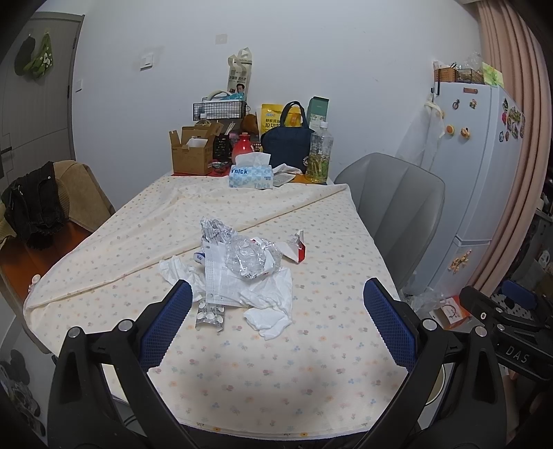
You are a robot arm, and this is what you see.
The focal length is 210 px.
Input: How far from the camera would you say the cardboard box at pixel (190, 161) is?
A. 126 centimetres B. 370 centimetres C. 216 centimetres D. 74 centimetres
Output: D
Input: How far from the camera would you say the torn red-and-white carton is?
A. 334 centimetres B. 162 centimetres C. 38 centimetres D. 78 centimetres
Output: C
Input: How far from the camera would you say the tissue box at pixel (258, 177) is?
A. 220 centimetres B. 410 centimetres C. 118 centimetres D. 63 centimetres
Output: D
Input: How far from the camera would you say the emptied pill blister is?
A. 24 centimetres B. 12 centimetres
Output: A
Input: Looking at this picture, how long is the tissue box at pixel (258, 177)?
A. 8 centimetres B. 13 centimetres C. 23 centimetres
Output: B
